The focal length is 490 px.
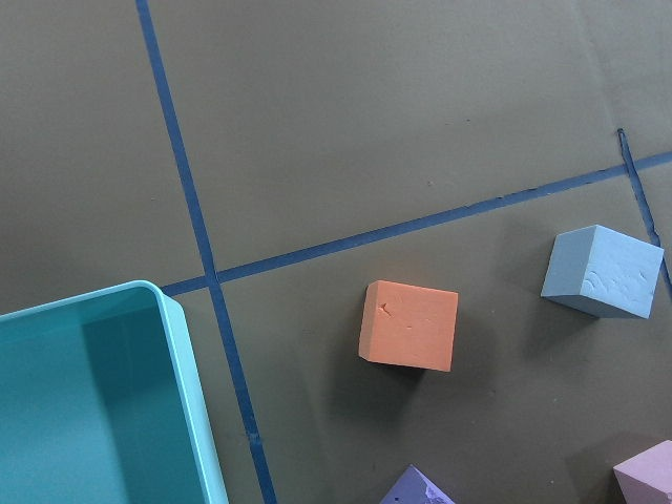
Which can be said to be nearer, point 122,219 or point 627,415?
point 122,219

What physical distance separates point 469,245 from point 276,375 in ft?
0.668

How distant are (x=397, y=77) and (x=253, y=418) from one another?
0.326m

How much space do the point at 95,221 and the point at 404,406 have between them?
30.2 centimetres

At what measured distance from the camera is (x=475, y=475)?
41.4cm

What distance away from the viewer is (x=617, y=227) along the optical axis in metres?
0.455

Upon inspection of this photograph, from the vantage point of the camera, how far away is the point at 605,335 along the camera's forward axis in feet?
1.446

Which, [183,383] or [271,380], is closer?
[183,383]

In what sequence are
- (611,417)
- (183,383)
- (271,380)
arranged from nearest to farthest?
(183,383) < (271,380) < (611,417)

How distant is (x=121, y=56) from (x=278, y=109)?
0.143 m

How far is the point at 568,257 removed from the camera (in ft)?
1.357

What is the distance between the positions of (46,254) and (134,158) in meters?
0.106

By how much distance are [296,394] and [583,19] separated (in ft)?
1.473

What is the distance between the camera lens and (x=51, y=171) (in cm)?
40.6

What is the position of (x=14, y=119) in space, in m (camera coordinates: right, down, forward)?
(-0.270, -0.114, 0.408)

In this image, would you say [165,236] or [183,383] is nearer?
[183,383]

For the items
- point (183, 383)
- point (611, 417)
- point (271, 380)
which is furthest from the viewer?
point (611, 417)

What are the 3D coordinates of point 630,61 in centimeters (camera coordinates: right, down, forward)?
(28.9, -19.0, 47.7)

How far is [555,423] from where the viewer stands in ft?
1.400

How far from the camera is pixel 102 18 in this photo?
1.396 ft

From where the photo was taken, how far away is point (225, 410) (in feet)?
1.308

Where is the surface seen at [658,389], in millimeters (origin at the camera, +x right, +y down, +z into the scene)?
(292, 122, 440)

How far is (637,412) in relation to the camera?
0.436 meters
